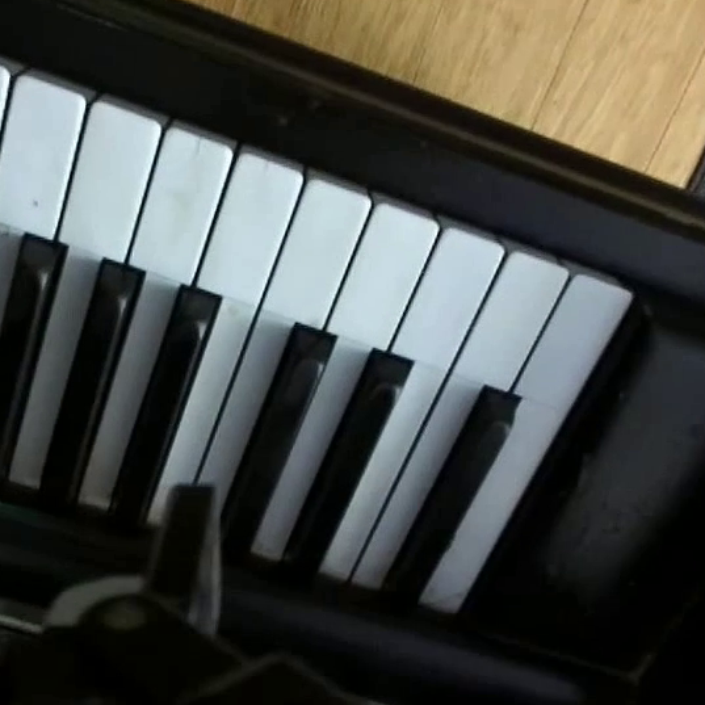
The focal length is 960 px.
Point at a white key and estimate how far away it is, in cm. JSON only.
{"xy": [590, 310], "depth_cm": 32.4}
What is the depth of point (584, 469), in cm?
34.5
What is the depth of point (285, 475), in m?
0.355
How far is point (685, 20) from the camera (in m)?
0.950
